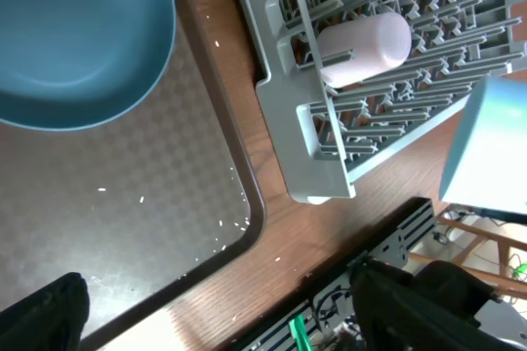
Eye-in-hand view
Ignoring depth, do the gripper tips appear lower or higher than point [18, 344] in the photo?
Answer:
higher
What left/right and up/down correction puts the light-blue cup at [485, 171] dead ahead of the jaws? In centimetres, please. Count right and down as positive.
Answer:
(+14, +0)
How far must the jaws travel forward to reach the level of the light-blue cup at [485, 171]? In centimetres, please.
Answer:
8
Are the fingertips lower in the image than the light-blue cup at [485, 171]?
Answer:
yes
